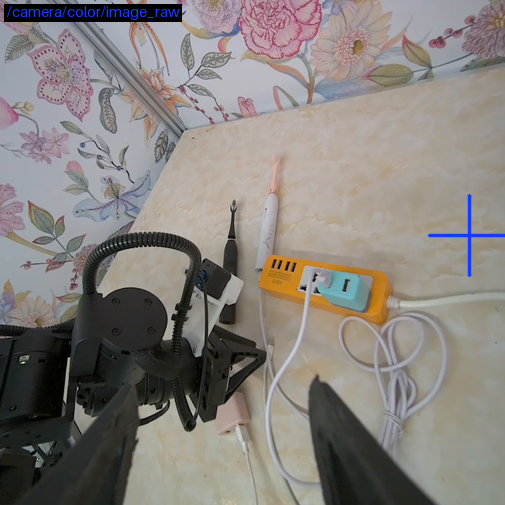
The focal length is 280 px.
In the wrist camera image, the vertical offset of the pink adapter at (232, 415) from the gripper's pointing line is two hundred fifty millimetres down.
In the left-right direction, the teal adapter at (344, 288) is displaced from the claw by one hundred nineteen millimetres right.
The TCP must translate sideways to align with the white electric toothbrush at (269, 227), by sixty-seven millimetres right.
